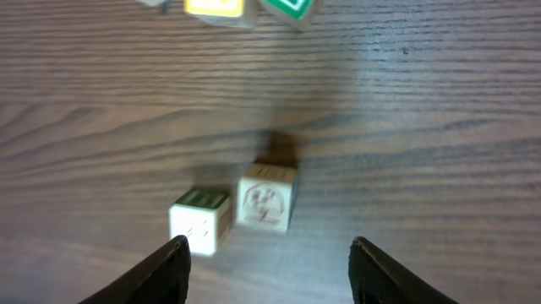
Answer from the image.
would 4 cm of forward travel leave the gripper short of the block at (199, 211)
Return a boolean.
true
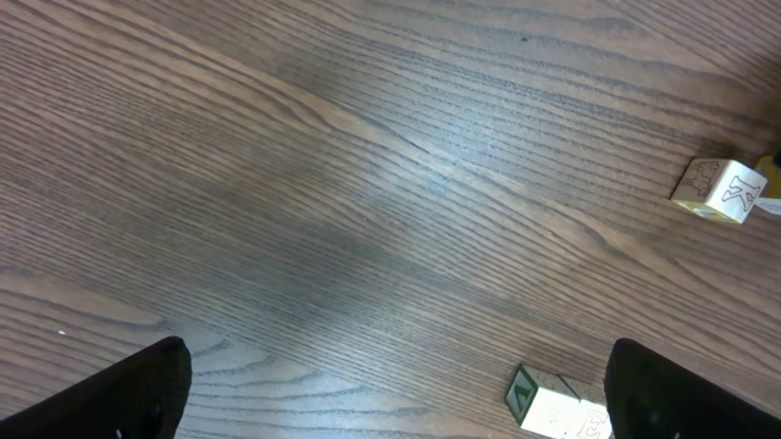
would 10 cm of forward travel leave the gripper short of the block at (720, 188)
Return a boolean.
true
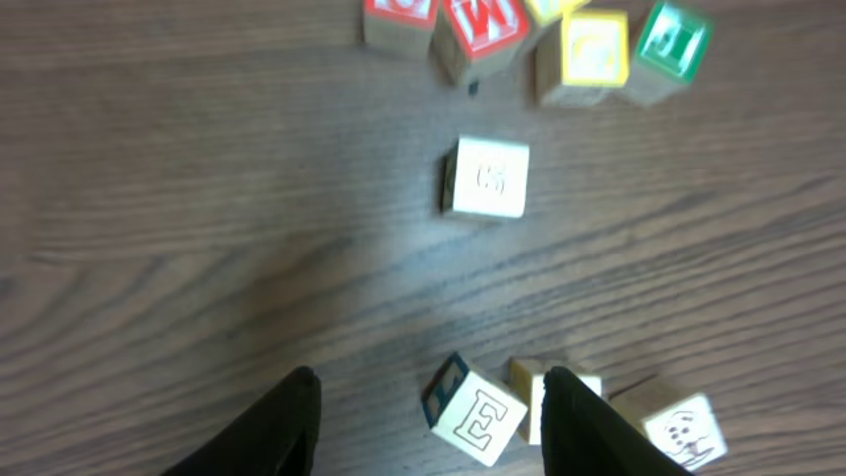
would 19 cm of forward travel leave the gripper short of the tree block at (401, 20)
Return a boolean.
false
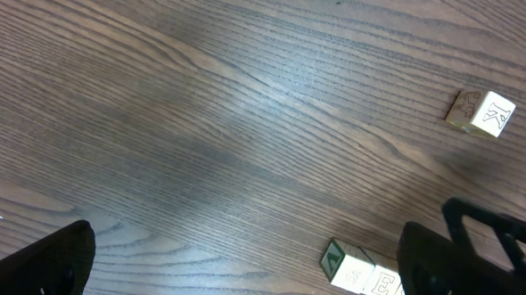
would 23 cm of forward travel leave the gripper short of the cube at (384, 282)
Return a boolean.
false
